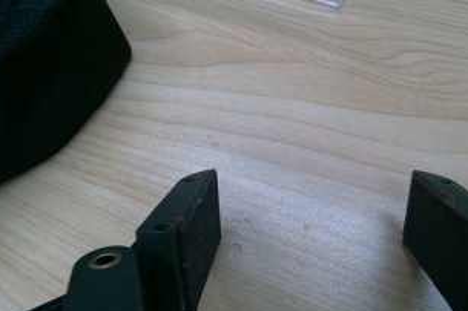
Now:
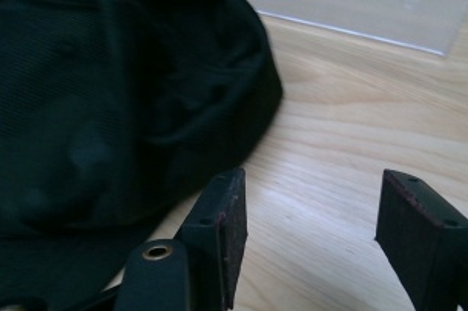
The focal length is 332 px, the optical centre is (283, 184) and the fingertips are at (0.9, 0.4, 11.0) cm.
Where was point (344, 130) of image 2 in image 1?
[207, 100]
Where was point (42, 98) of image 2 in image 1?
out of view
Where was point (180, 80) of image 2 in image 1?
out of view
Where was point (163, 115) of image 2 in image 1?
out of view
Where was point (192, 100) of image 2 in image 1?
out of view
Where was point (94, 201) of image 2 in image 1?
out of view
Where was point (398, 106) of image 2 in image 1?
[278, 68]
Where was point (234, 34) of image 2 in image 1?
out of view
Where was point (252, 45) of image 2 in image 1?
out of view
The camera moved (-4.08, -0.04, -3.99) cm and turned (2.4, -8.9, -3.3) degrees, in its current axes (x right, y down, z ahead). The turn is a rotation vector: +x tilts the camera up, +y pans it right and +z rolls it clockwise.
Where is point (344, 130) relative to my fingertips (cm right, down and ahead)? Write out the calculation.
In image 1: (207, 100)
Lens distortion: small
Without the rotation = (207, 100) rotated by (-2.4, 8.9, 3.3) degrees = (265, 114)
Disparity in x = 265 - 344 = -79 px
Pixels from centre = 265 - 283 = -18 px
Depth = (focal length * move right - pixels from centre * move ahead) / disparity = (332 * (-4.08) - (-18) * (-3.99)) / (-79) = (-1354.56 - 71.82) / (-79) = -1426.38 / (-79) = 18.1 cm
Right of the camera = (x - centre x) * depth / focal length = (344 - 283) * 18.1 / 332 = 3.3 cm
Down from the camera = (y - centre y) * depth / focal length = (130 - 184) * 18.1 / 332 = -2.9 cm
Offset = (right, down, depth) - fingertips = (3.3, -2.9, 18.1) - (0.9, 0.4, 11.0) = (2.4, -3.3, 7.1) cm
Between the fingers? no
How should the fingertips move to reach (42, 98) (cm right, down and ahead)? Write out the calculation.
In image 1: out of view, so can't triangulate
Estimated depth: about 13.0 cm
Right of the camera: about -9.6 cm
Down from the camera: about -3.4 cm
Offset = (right, down, depth) - fingertips = (-9.6, -3.4, 13.0) - (0.9, 0.4, 11.0) = (-10.5, -3.8, 2.0) cm
Between the fingers? no
